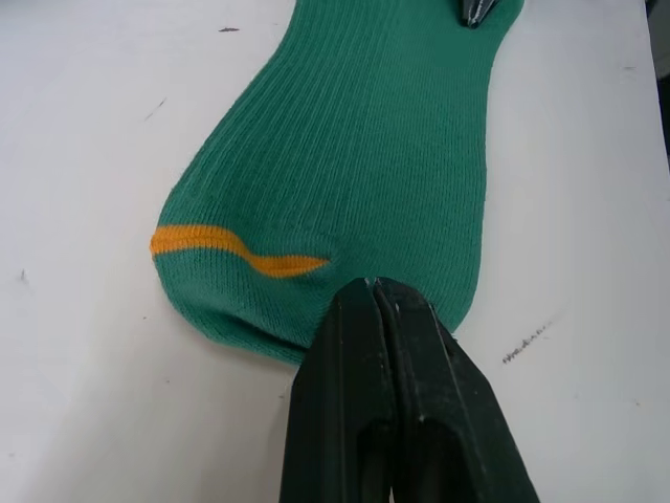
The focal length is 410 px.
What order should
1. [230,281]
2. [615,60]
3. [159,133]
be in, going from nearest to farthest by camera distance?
[230,281] → [159,133] → [615,60]

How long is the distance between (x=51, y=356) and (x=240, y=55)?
0.107 m

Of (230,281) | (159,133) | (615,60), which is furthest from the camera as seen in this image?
(615,60)

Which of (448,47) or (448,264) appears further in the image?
(448,47)

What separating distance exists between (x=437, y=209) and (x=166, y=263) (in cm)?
7.1

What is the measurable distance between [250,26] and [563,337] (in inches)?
5.66

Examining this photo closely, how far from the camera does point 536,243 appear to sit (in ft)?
0.377

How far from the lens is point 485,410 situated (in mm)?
59

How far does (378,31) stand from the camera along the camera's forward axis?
0.146 metres

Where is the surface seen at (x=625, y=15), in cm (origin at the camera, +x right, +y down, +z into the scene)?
(12.9, -10.4, 18.1)

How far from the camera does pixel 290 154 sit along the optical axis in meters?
0.110

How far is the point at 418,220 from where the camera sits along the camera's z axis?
11.2cm

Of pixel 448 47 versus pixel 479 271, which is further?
pixel 448 47

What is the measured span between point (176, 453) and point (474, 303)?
0.254ft

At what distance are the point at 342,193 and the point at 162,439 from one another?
0.071m

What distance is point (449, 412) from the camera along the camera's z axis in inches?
2.22

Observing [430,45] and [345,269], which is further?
[430,45]

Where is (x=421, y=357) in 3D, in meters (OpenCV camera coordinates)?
(0.013, 0.017, 0.064)

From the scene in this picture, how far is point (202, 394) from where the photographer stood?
0.289ft

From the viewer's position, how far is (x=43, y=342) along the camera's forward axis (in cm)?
9.4

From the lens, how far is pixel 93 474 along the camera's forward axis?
0.273 ft

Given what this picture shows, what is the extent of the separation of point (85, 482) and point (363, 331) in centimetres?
6.6

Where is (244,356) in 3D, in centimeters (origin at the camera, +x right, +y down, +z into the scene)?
(-2.0, 2.3, 8.9)
